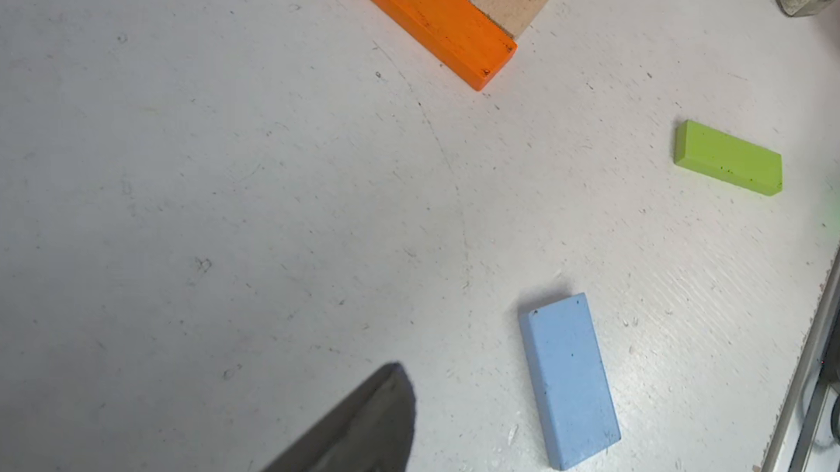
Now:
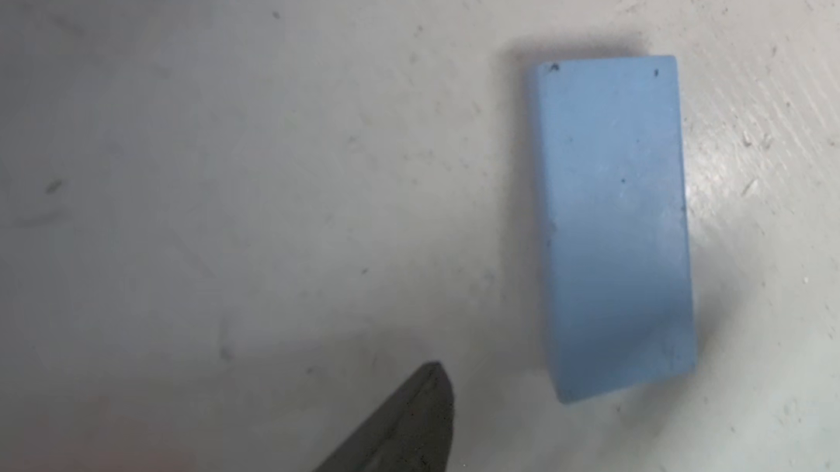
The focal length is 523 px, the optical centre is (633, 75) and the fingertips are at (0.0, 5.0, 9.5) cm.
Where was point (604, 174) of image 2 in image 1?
[564, 354]
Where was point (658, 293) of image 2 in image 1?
[597, 407]
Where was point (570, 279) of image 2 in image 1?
[556, 409]
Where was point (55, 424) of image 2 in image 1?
out of view
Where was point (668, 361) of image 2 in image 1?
[608, 438]
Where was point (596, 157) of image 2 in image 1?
[559, 347]
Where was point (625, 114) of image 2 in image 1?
[568, 324]
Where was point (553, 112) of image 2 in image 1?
[537, 332]
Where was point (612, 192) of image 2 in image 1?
[569, 362]
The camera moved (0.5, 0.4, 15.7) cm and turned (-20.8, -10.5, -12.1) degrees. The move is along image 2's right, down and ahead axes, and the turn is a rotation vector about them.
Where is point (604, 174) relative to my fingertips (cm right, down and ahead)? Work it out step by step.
Match in image 1: (564, 354)
Lens distortion: small, but non-square pixels can throw off triangulation
Depth ≈ 9.7 cm
Right of the camera = (x − centre x) × depth ÷ focal length = (604 − 633) × 9.7 ÷ 523 = -0.5 cm
Down from the camera = (y − centre y) × depth ÷ focal length = (174 − 75) × 9.7 ÷ 523 = 1.8 cm
From the fingertips = (right, down, depth) − fingertips = (-0.5, 1.8, 9.7) − (0.0, 5.0, 9.5) = (-0.5, -3.2, 0.2) cm
Between the fingers? no
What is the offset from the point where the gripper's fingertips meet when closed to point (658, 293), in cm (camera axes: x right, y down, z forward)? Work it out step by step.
Match in image 1: (597, 407)
Lens distortion: small, but non-square pixels can throw off triangulation
Depth ≈ 10.1 cm
Right of the camera ≈ 0.5 cm
Down from the camera ≈ 3.9 cm
From the fingertips = (right, down, depth) − fingertips = (0.5, 3.9, 10.1) − (0.0, 5.0, 9.5) = (0.5, -1.1, 0.6) cm
Between the fingers? maybe
